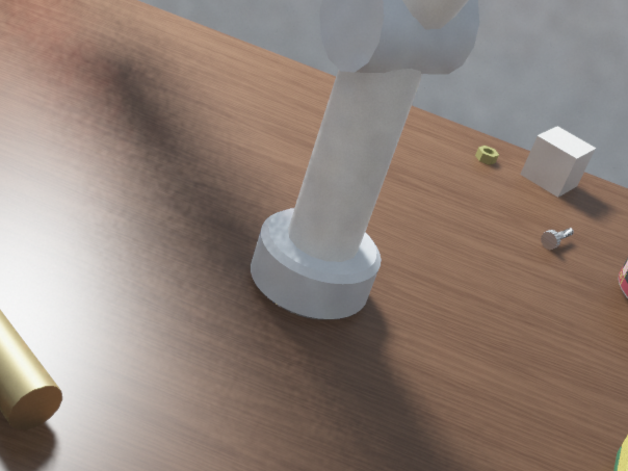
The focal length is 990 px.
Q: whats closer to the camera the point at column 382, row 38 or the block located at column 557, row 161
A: The point at column 382, row 38
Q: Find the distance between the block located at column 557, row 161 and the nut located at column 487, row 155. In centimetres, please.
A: 5.9 centimetres
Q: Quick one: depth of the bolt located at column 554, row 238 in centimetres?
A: 74.0 centimetres
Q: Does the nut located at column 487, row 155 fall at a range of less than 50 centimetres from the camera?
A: Nope
